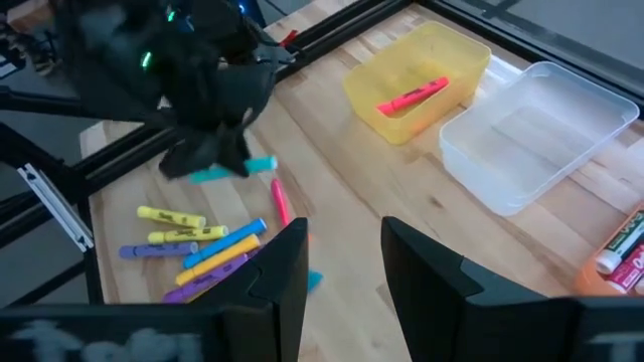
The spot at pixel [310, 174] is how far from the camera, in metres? 0.489 metres.
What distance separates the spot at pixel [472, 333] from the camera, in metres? 0.060 metres.
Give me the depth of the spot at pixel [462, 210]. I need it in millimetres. 406 millimetres.
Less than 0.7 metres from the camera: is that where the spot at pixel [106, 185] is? Yes.
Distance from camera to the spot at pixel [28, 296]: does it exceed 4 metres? No.
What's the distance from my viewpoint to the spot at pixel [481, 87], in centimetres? 50.4 centimetres.
